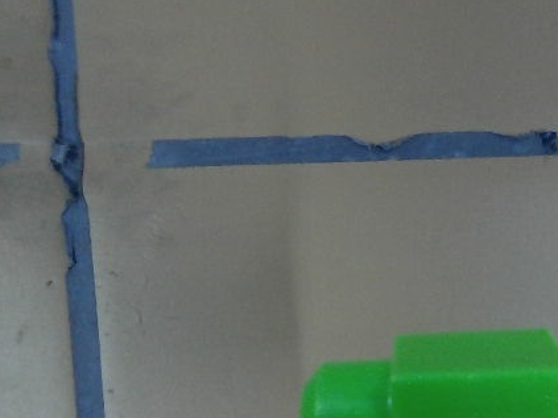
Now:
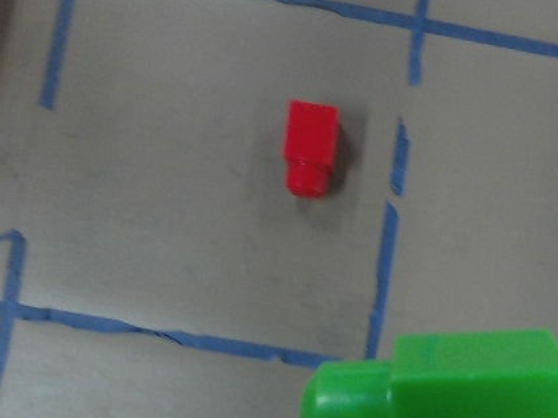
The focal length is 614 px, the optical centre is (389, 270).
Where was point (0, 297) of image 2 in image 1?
out of view
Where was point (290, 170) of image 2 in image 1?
out of view
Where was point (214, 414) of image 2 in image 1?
out of view
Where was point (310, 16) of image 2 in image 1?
out of view
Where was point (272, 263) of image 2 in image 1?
out of view
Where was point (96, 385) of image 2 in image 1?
out of view
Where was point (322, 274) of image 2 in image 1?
out of view
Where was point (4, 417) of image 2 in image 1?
out of view
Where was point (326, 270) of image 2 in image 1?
out of view
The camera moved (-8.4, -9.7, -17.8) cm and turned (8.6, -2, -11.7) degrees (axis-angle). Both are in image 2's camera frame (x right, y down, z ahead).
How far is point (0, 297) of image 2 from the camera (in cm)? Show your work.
Match in image 1: out of view, so can't triangulate
Estimated depth ~ 40.2 cm
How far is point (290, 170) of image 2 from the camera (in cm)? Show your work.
Match in image 1: out of view, so can't triangulate
Estimated depth ~ 39.1 cm
